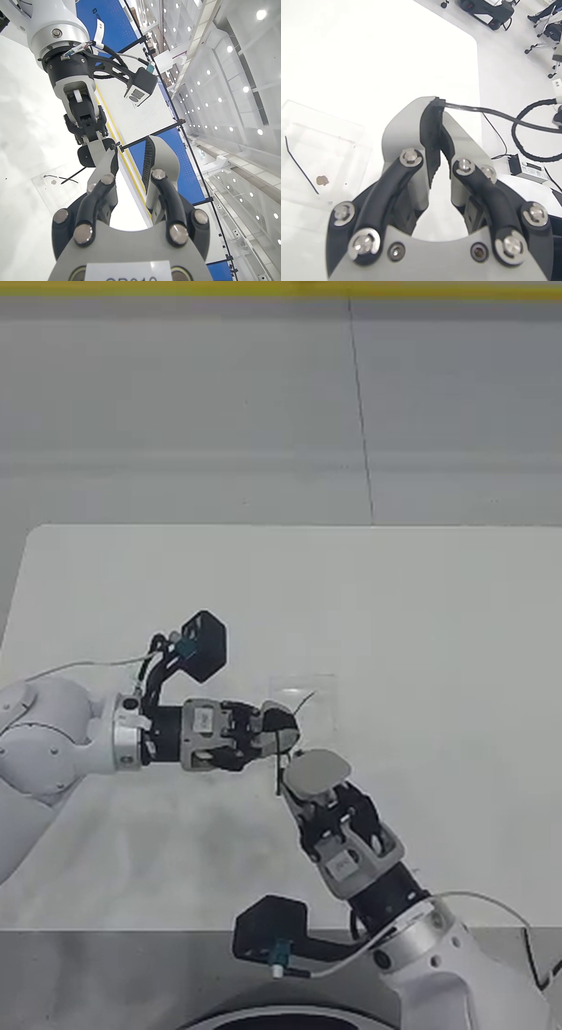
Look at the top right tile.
> which of the spot at (337,79) and the spot at (467,17) does the camera see from farther away
Answer in JSON.
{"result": "spot at (467,17)"}
> Which is farther away in this picture, the spot at (314,119) or the spot at (462,11)? Answer in JSON.
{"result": "spot at (462,11)"}
> What's the distance between the spot at (471,9) and the spot at (467,17) in metres? Answer in JSON.
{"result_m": 0.11}
> the spot at (524,186) or the spot at (496,41) nearer to camera
Answer in JSON.
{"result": "spot at (524,186)"}
> Depth reading at the spot at (471,9) in metres? Answer in JSON.
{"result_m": 2.18}
> Quick check: how far is the spot at (314,119) from the spot at (496,41) in metres? Answer in JSON.
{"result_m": 2.53}
> what's the real distance the spot at (524,186) to the spot at (337,79)
Report lengths in metres. Answer in JSON.
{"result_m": 0.76}
